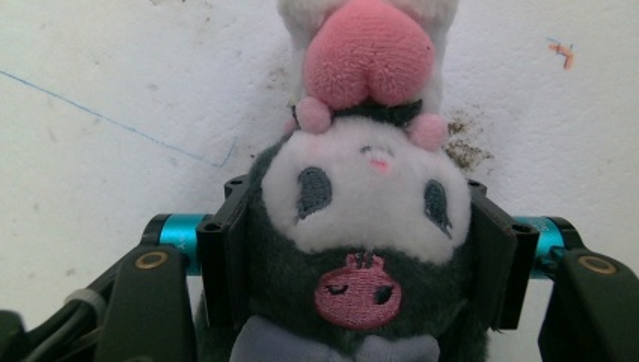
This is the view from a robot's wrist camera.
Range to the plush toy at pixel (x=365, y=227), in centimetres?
Approximately 6.1 centimeters.
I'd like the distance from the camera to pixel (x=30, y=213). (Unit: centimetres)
Approximately 13.5 centimeters.
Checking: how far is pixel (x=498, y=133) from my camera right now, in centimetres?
Approximately 12.1 centimeters.
